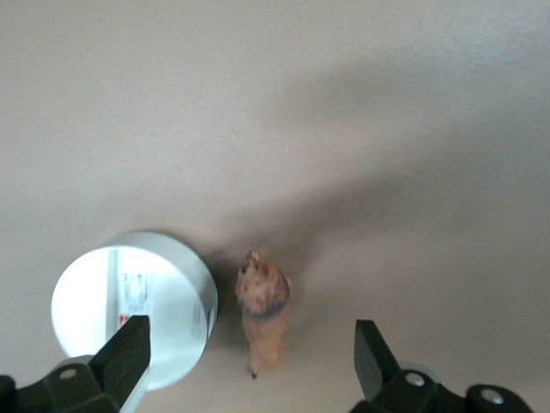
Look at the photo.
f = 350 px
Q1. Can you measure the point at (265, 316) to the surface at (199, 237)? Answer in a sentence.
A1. I get 9.5 cm.

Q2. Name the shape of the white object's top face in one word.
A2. Round

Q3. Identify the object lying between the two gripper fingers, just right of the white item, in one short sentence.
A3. It is a small brown animal figurine that looks like a dog.

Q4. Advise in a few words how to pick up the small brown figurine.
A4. Grip it gently around its body.

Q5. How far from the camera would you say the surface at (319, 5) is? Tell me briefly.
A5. 23.1 cm.

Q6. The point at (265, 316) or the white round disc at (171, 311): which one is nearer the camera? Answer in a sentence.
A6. The point at (265, 316) sits closer.

